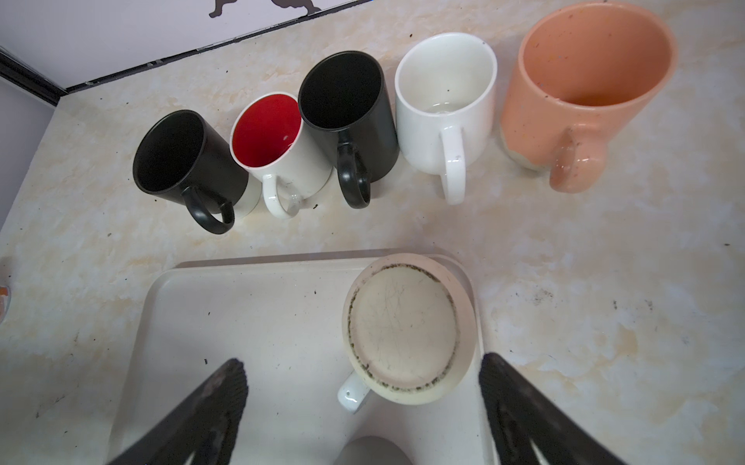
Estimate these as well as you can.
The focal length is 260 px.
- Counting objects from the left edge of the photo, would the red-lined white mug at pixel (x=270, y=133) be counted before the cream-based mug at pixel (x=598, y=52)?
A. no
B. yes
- B
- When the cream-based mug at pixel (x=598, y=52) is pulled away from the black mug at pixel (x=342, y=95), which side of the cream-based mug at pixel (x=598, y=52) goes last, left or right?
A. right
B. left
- B
